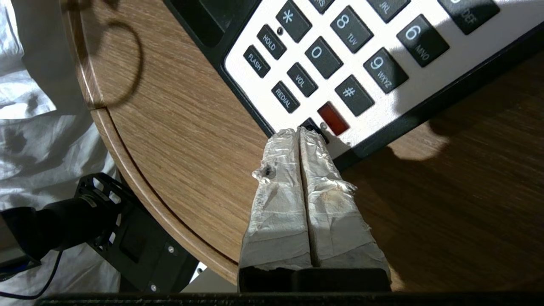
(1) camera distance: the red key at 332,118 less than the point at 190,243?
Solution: yep
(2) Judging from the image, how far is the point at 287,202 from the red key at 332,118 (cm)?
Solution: 4.8
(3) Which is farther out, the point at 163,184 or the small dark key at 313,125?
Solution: point at 163,184
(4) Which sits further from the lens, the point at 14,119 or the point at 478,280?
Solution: point at 14,119
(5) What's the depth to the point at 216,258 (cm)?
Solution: 23.7
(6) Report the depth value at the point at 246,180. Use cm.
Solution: 20.2
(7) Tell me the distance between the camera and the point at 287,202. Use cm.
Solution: 9.3
